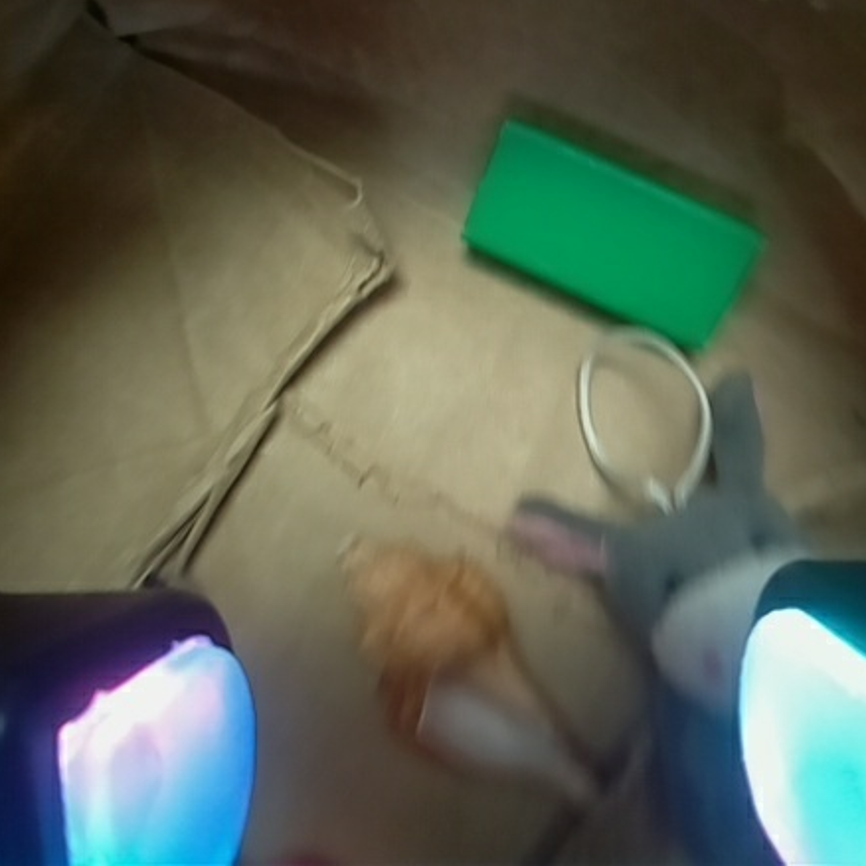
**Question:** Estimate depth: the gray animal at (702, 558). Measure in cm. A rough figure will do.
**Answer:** 11 centimeters

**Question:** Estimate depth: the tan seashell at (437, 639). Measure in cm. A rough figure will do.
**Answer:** 12 centimeters

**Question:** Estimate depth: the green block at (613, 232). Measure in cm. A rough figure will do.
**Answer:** 14 centimeters

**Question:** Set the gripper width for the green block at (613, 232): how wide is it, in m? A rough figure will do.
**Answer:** 0.03 meters

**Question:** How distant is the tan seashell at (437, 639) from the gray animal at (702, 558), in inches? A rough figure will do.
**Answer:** 2 inches

